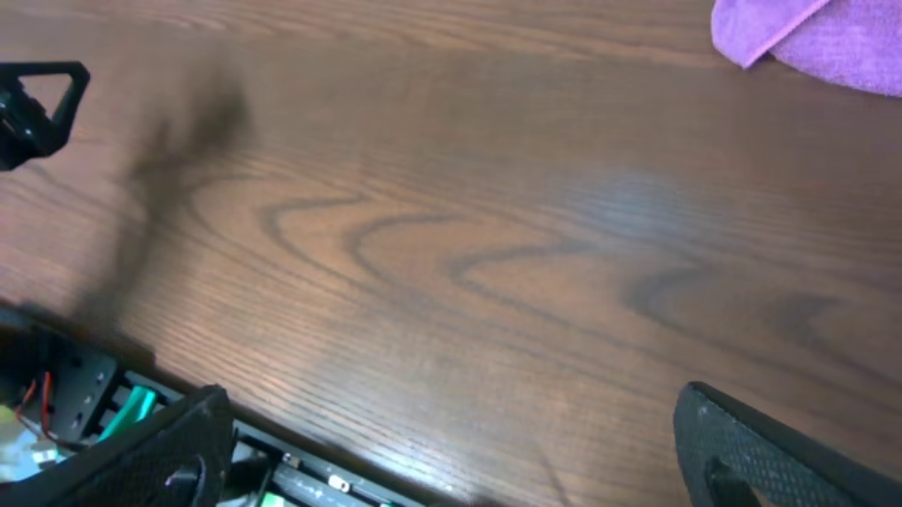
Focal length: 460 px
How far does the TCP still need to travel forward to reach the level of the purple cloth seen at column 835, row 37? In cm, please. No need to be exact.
Estimated 30 cm.
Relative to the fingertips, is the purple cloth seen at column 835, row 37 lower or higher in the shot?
The purple cloth seen at column 835, row 37 is higher in the shot.
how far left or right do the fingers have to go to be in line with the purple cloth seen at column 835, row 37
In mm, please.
282 mm right, more or less.
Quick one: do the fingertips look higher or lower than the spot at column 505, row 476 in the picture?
In the picture, the fingertips appear higher than the spot at column 505, row 476.
